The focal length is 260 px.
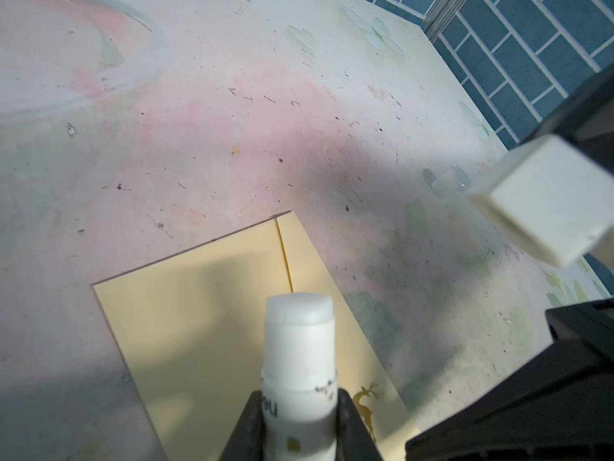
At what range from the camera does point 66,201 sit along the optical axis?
114 mm

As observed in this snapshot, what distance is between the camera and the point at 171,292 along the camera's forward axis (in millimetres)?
115

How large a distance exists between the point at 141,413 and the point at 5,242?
3.24 inches

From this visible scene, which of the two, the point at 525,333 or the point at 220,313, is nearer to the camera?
the point at 220,313

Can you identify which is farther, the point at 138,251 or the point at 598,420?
the point at 138,251

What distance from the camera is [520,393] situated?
9.2 centimetres

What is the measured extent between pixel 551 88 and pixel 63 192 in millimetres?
684

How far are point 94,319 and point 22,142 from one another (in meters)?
0.086

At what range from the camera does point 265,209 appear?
0.164m

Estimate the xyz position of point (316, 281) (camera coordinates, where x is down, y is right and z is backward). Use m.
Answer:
(0.030, 0.005, -0.156)

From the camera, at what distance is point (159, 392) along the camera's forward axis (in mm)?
96

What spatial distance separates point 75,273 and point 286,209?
0.365 ft

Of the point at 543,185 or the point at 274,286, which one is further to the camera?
the point at 274,286

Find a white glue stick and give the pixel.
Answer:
(299, 340)

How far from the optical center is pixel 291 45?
0.278 meters

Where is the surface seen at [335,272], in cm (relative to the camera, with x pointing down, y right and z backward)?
(2.7, 1.8, -16.8)

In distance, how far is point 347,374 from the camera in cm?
13.7

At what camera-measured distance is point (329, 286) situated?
15.9 cm
